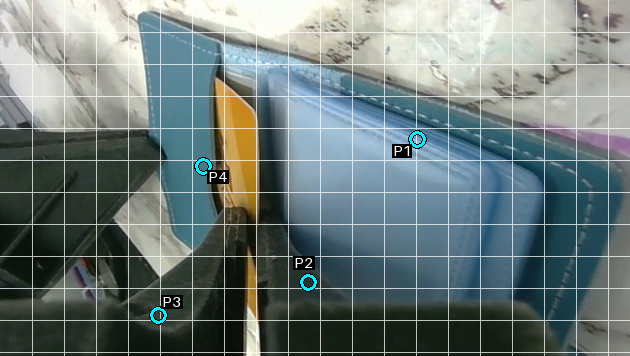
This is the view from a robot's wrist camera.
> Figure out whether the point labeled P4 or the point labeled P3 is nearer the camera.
The point labeled P3
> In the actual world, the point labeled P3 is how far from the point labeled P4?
~0.102 metres
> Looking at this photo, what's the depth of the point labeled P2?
~0.087 metres
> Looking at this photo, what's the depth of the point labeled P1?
~0.090 metres
